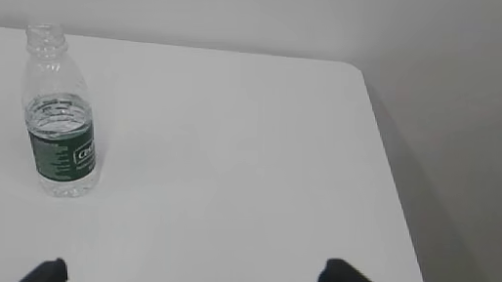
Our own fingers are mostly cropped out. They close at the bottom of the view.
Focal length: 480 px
the bottle at [57, 107] side-to-side offset from the jaws (cm; use signs: + is right):
-11
the bottle at [57, 107] forward separation from the gripper tips along the gripper's axis (cm):
31
